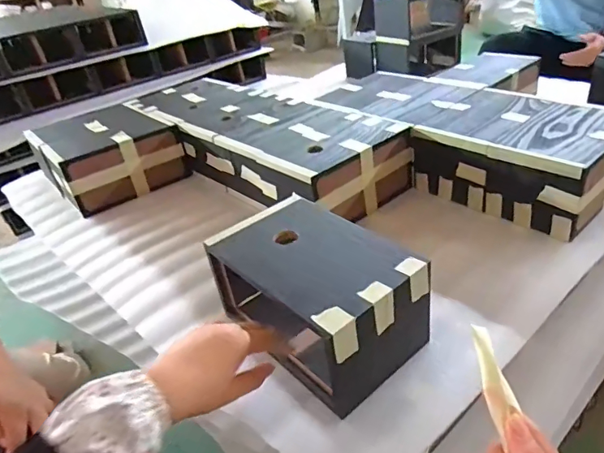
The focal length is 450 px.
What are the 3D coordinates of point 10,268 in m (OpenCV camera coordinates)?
(-0.589, 0.085, 0.975)

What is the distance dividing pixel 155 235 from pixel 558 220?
2.015ft

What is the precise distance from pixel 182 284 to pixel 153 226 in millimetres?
206

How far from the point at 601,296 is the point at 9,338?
152.9 centimetres

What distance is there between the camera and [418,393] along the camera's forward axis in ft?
1.43

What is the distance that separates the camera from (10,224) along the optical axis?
60.33 inches

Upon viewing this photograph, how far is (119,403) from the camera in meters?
0.33

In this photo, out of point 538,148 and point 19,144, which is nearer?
point 538,148

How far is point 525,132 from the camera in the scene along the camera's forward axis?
0.64 metres

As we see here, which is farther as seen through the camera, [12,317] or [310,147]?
[12,317]

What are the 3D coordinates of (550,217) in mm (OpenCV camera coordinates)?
(340, -12, 595)

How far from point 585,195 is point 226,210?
1.885 feet

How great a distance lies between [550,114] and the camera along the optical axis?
2.220 ft

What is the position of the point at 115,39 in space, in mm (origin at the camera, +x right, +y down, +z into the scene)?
(-638, -646, 1627)

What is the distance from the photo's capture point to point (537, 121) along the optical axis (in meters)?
0.66

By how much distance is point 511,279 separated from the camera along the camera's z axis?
1.754ft

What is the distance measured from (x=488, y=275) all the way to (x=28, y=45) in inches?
59.25

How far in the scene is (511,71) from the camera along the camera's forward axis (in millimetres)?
860

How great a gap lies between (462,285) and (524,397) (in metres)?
0.15

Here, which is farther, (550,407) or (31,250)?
(31,250)

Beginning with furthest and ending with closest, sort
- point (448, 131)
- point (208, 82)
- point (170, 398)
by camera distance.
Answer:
point (208, 82) → point (448, 131) → point (170, 398)

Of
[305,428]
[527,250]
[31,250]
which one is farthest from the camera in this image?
[31,250]

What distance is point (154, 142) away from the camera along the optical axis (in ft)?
2.92
